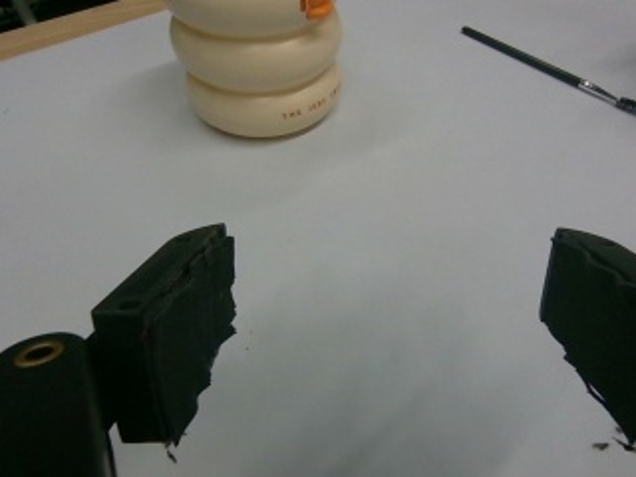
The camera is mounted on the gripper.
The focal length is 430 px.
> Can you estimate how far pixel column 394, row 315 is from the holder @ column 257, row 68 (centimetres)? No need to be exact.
15 cm
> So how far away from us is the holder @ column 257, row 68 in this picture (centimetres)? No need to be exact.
24 cm
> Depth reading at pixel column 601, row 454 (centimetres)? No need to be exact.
16 cm
